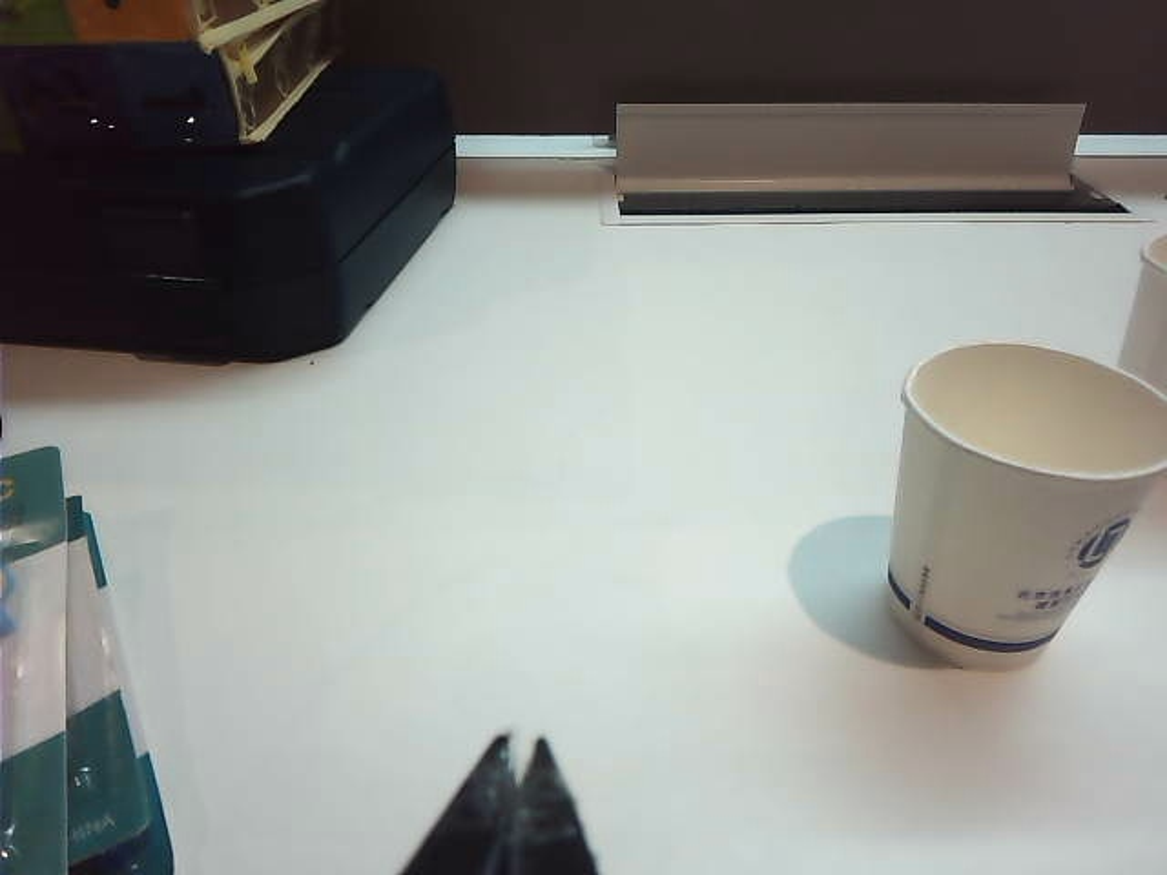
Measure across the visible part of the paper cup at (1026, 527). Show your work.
Physical size ≈ 10.1 cm
Edge pixels: (1015, 666), (1041, 348)
Size in the image = sqrt((1041 - 1015)^2 + (666 - 348)^2) = 319 px
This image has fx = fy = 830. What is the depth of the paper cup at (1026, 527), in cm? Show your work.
Depth = focal length * physical size / size in the image = 830 * 10.1 / 319 = 26.3 cm
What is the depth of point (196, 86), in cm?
39.9
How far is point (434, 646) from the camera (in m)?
0.275
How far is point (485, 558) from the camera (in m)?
0.309
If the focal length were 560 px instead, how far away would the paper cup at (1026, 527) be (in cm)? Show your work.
Depth = focal length * physical size / size in the image = 560 * 10.1 / 319 = 17.7 cm
